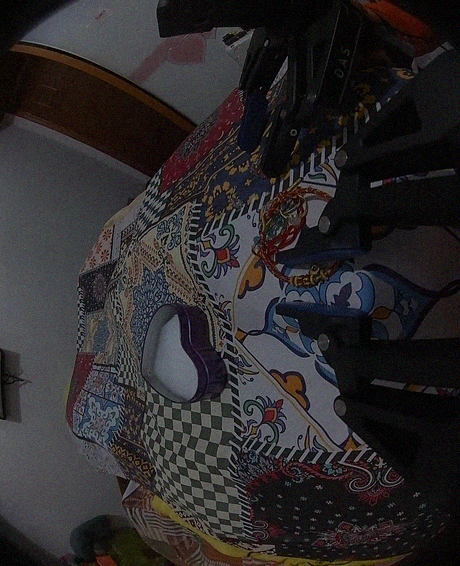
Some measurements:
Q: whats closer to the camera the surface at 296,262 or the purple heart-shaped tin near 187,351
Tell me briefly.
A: Pretty sure it's the surface at 296,262.
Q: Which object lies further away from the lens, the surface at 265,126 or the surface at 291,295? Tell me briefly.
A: The surface at 265,126 is the farther one.
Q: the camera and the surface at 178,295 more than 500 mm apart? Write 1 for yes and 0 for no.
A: 0
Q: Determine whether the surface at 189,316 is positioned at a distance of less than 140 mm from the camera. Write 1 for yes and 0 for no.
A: 0
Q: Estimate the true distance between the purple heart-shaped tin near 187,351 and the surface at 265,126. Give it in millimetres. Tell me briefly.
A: About 210 mm, straight-line.
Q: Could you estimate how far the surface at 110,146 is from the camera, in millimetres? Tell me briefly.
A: About 1538 mm from the camera.
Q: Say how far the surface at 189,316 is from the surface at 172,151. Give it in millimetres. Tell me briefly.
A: Just about 2035 mm.
